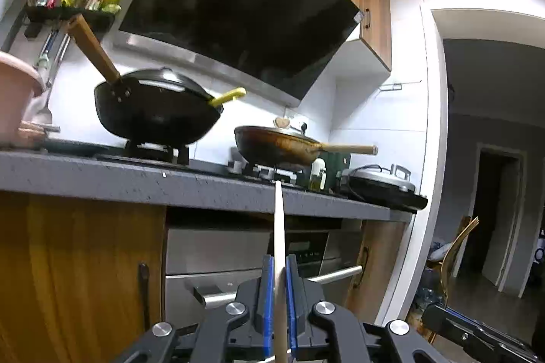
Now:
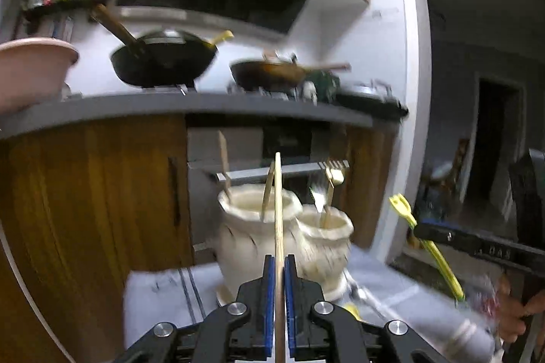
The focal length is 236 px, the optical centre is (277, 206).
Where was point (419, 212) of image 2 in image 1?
[418, 300]
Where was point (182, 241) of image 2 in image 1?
hidden
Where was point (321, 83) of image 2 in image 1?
[331, 161]
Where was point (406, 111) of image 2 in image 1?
[425, 201]
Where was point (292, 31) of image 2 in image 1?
[306, 97]
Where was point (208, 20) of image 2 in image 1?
[218, 70]
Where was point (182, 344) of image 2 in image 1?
on the gripper
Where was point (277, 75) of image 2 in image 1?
[287, 149]
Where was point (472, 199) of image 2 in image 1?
[463, 272]
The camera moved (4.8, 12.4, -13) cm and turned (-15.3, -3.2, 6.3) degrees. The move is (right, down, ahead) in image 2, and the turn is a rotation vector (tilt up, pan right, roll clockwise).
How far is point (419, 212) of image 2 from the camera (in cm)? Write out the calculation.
Match in image 1: (418, 300)
Lens distortion: too large to triangulate
Depth by eye ≈ 142.5 cm
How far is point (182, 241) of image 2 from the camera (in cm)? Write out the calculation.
Match in image 1: hidden, so can't triangulate
Depth by eye ≈ 53.0 cm
